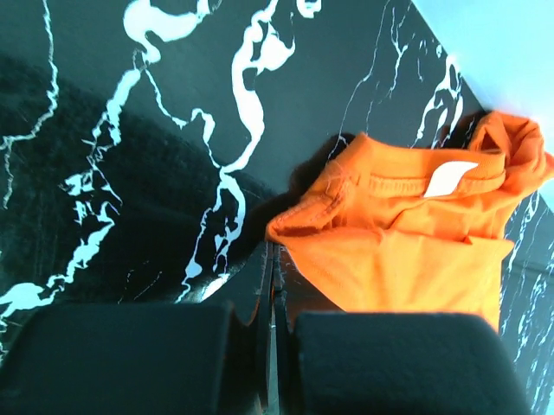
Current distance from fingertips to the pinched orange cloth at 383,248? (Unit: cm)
The gap is 7.3 cm.

